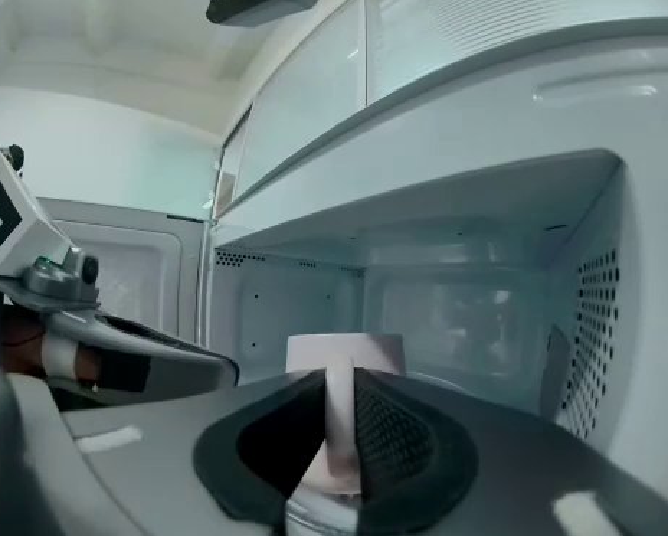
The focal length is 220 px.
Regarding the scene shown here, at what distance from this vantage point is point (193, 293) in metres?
0.220

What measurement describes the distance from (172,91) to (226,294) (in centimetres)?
304.8

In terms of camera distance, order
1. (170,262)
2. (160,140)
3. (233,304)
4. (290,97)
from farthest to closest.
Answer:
(160,140), (290,97), (233,304), (170,262)

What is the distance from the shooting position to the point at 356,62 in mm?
583

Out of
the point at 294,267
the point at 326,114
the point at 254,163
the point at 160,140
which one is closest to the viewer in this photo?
the point at 294,267

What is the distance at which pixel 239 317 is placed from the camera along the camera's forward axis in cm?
25.4

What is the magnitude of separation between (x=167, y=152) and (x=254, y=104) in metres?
1.090

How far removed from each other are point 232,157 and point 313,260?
230.1 cm

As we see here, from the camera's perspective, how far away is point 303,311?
324 mm

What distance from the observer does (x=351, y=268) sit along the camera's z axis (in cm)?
38.1

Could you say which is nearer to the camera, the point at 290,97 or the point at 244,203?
the point at 244,203

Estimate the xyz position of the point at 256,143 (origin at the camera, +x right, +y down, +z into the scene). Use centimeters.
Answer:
(-47.1, -74.8, 117.4)

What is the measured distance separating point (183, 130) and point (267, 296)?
2.593 m

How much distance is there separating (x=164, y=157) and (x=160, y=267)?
93.72 inches

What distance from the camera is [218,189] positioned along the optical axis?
2.061 m

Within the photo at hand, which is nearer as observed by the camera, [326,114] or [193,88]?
[326,114]

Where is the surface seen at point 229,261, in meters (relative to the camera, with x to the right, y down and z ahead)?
(-0.121, -0.007, 0.241)

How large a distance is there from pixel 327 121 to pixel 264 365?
0.745 m

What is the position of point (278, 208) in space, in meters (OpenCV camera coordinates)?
(-0.033, -0.035, 0.124)

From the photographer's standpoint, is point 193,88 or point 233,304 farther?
point 193,88

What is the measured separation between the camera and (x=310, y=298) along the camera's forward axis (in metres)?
0.331

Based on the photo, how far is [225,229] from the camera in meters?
0.199

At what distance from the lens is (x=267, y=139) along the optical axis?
1067 millimetres
